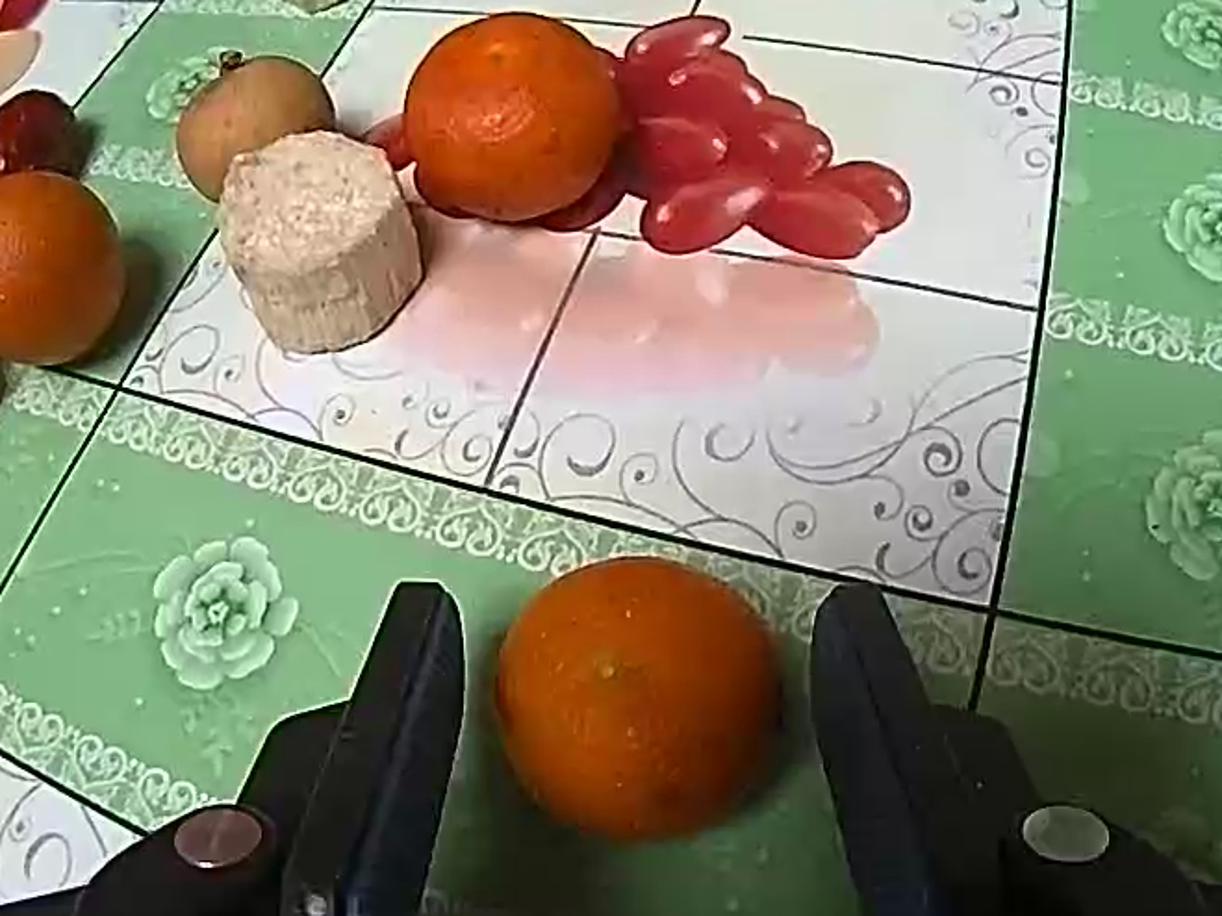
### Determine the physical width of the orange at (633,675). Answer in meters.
roughly 0.029 metres

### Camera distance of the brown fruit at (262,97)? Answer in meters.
Estimated at 0.175 metres.

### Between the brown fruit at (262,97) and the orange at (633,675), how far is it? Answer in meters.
approx 0.113 metres

